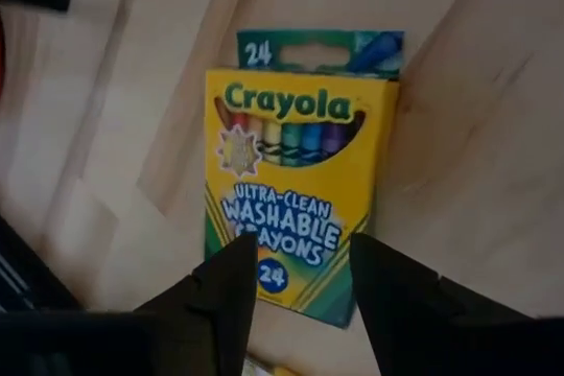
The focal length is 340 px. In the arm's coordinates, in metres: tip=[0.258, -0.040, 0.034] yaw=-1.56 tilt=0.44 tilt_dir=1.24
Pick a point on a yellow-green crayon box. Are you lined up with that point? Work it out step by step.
Yellow-green crayon box: at (295, 177)
Where the gripper would land: (326, 231)
Error right in the picture ~ -0.012 m
Error up in the picture ~ 0.020 m
Picture right, in the arm's axes = (cos(yaw), sin(yaw)) = (cos(-1.56), sin(-1.56)) = (0.011, -1.000)
Picture up, in the arm's axes = (-sin(yaw), cos(yaw)) = (1.000, 0.011)
Move = error right * picture right + error up * picture up = -0.012 * (0.011, -1.000) + 0.020 * (1.000, 0.011) = (0.020, 0.012) m
New position = tip + move = (0.258, -0.040) + (0.020, 0.012) = (0.278, -0.028) m
Length of the move = sqrt(0.020**2 + 0.012**2) = 0.023 m
Lined up (within 0.02 m)? 0.023 >= 0.02, so no
